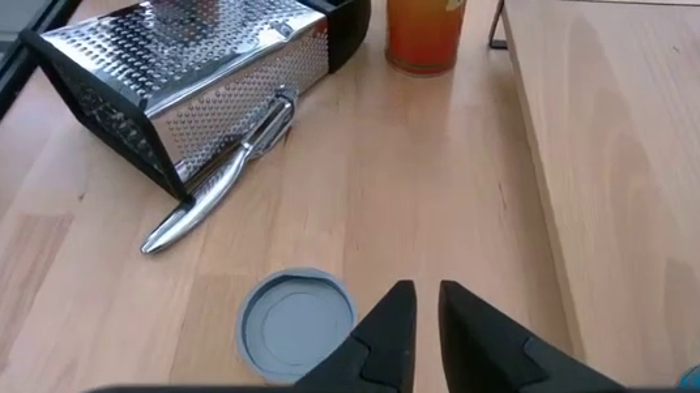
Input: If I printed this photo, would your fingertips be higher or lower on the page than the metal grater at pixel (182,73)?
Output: The fingertips are lower in the photo.
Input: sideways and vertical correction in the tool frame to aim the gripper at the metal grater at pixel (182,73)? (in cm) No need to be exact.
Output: Shift 14 cm to the left and 6 cm up.
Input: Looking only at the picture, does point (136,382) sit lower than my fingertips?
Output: Yes.
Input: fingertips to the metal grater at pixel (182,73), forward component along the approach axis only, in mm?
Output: I'd say 193 mm.
